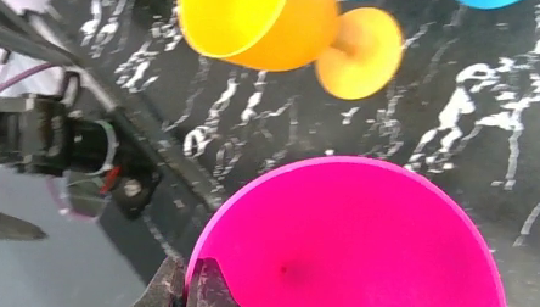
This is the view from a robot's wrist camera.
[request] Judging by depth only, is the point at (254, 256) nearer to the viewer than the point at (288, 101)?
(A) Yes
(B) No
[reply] A
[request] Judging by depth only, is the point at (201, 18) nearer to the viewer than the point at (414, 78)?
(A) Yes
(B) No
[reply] A
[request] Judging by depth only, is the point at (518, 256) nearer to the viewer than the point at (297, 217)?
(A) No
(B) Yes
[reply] A
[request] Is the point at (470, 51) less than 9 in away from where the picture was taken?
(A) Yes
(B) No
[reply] B
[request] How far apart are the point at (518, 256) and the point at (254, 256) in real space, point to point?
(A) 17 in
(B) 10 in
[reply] B
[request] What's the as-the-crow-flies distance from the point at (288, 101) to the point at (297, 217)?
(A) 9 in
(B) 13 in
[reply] B
